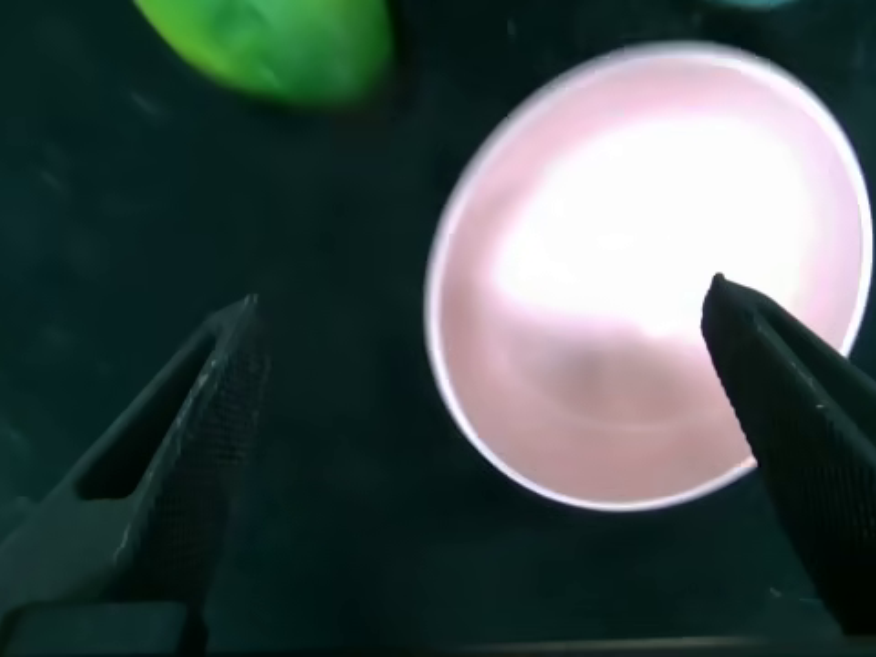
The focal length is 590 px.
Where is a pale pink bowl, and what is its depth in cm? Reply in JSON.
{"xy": [665, 174], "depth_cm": 22.4}
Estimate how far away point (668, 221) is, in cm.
23.8
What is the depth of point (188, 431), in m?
0.087
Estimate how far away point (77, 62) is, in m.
0.202
